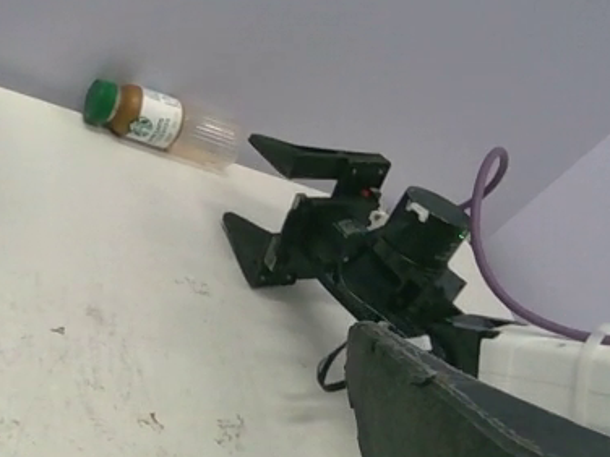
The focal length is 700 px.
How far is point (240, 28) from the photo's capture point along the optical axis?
70.4 cm

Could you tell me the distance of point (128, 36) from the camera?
67.0 cm

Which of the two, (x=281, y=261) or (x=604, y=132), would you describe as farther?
(x=604, y=132)

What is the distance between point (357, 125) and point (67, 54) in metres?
0.350

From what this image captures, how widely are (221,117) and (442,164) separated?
319mm

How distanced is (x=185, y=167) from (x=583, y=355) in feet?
1.389

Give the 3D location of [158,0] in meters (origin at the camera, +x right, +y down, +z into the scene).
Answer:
(-0.138, -0.214, 0.652)

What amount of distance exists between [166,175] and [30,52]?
180 mm

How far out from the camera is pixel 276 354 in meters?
0.629

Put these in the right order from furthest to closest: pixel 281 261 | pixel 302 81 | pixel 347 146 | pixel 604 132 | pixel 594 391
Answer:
1. pixel 604 132
2. pixel 347 146
3. pixel 302 81
4. pixel 281 261
5. pixel 594 391

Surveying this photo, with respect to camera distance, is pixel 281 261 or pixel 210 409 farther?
pixel 281 261

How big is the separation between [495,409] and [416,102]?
0.780m

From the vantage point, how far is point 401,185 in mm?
956

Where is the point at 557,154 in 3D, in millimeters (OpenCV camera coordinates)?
(322, -96, 1009)

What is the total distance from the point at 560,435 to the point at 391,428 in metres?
0.035

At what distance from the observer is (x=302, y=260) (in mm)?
647

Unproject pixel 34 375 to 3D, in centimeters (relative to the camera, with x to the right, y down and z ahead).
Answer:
(-18.3, 10.0, 45.2)

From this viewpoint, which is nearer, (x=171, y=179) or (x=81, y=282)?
(x=81, y=282)

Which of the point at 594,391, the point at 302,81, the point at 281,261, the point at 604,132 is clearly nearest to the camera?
the point at 594,391

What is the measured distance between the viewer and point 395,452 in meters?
0.121

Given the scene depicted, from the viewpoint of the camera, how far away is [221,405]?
0.544 meters

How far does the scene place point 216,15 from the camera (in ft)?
2.246

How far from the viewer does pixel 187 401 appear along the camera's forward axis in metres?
0.524
